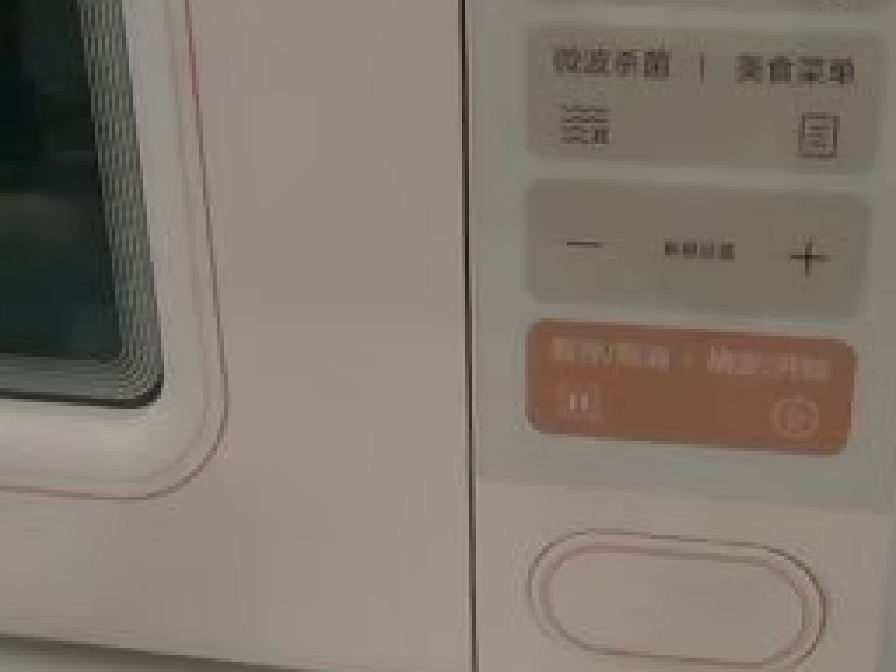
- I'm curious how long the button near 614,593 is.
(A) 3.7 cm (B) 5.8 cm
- (B) 5.8 cm
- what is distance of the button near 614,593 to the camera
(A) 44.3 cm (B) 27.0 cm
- (B) 27.0 cm
